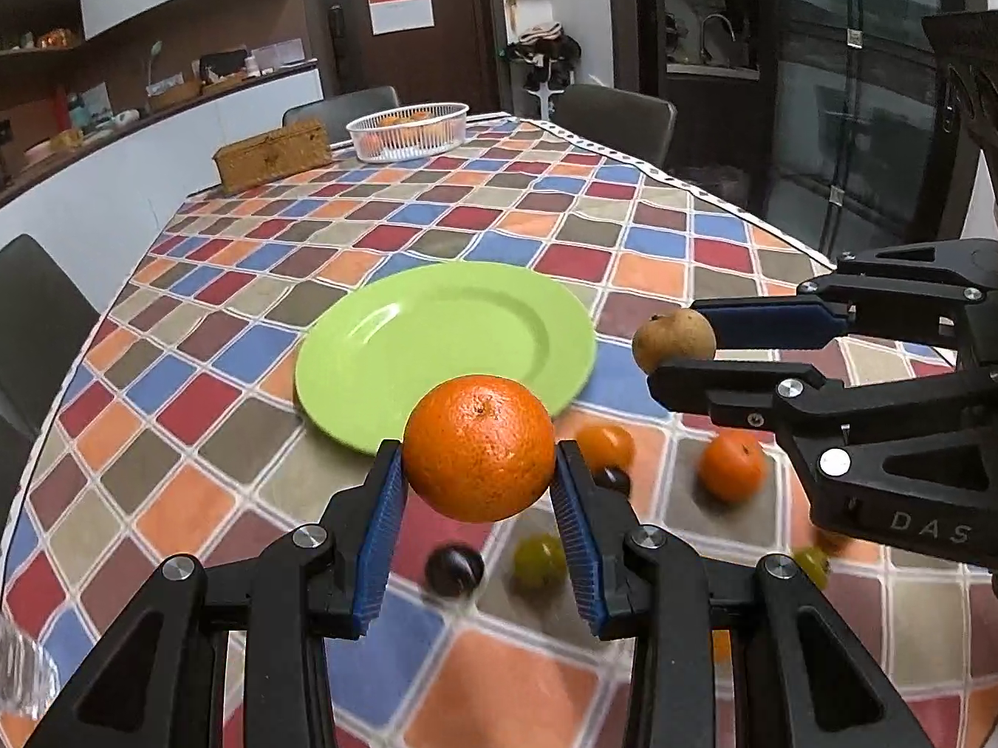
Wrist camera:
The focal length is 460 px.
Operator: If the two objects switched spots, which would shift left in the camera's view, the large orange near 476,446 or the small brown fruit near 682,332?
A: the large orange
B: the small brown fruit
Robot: B
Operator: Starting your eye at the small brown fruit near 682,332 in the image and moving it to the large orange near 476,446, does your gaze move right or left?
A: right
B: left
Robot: B
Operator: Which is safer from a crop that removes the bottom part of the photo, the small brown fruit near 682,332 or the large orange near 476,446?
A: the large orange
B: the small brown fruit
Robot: B
